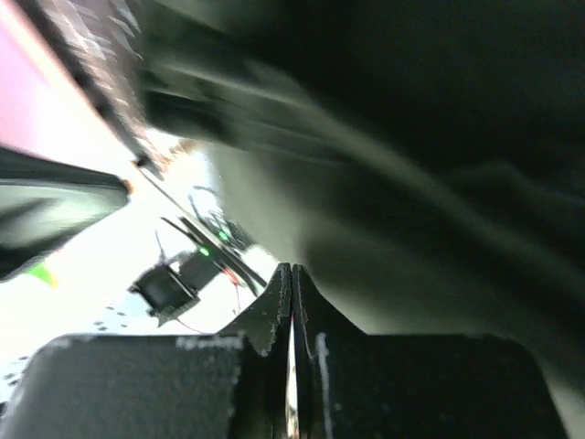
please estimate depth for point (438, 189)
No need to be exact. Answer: ~88 millimetres
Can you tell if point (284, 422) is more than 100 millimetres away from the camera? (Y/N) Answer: N
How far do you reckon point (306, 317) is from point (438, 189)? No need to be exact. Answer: ~45 millimetres
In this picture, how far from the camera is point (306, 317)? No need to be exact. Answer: ~87 millimetres
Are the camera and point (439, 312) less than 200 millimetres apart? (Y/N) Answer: Y
